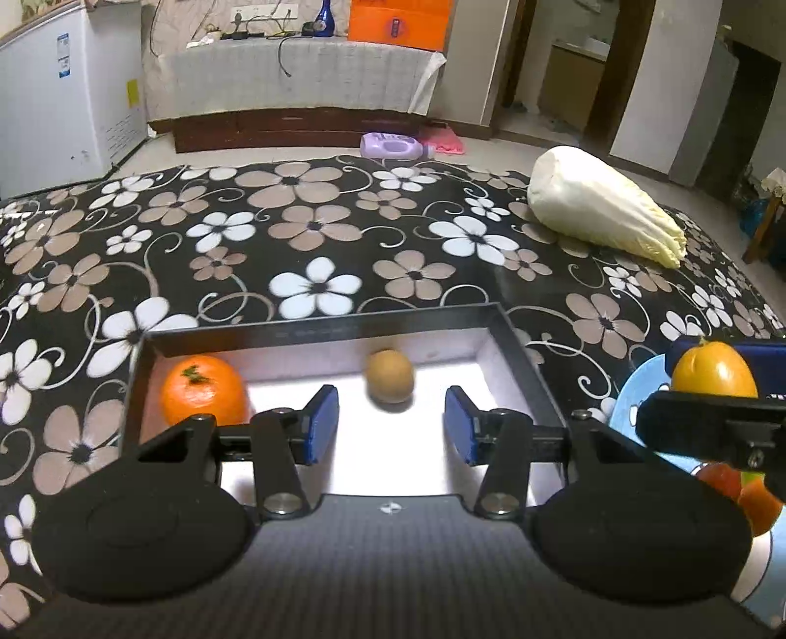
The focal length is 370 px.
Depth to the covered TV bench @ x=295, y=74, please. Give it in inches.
I'd say 50.0in.
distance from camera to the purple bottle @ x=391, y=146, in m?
Depth: 1.453m.
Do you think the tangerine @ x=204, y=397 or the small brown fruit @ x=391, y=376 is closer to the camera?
I'd say the tangerine.
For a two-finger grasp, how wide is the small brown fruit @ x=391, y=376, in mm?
Somewhere near 22mm.
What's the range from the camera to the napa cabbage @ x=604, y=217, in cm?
Its depth is about 29.5cm.
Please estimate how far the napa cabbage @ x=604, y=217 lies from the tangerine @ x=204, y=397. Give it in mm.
It comes to 342mm.
